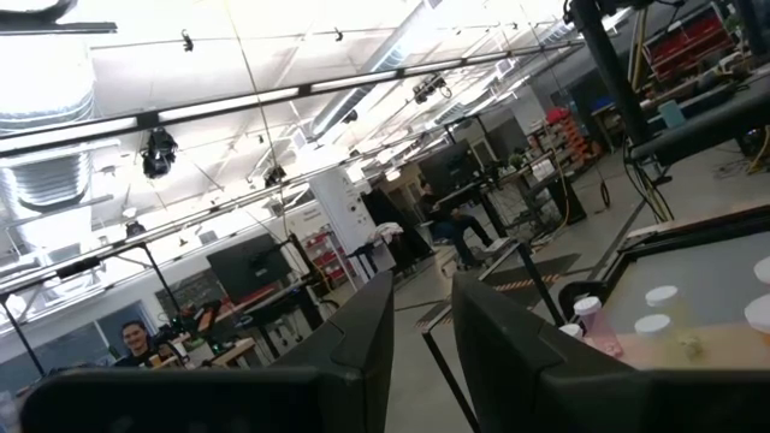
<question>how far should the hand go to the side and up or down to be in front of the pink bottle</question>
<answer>Right by 217 mm and down by 197 mm.</answer>
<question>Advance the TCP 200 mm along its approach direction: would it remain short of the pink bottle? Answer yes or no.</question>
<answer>Yes.</answer>
